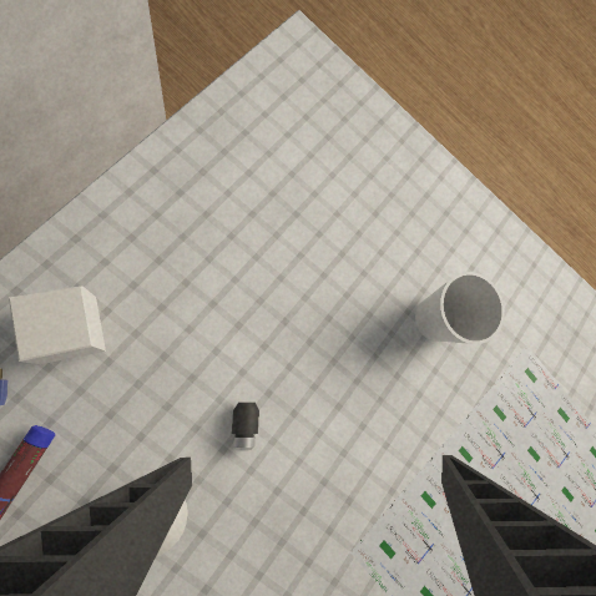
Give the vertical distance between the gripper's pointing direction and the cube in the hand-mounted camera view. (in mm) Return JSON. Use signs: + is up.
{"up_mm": 1}
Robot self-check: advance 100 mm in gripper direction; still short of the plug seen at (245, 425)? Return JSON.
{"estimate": true}
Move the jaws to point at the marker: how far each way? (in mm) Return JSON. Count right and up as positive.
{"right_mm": -252, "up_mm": -120}
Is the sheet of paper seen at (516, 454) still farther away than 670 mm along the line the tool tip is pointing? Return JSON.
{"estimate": false}
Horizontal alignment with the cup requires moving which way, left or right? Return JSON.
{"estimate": "right"}
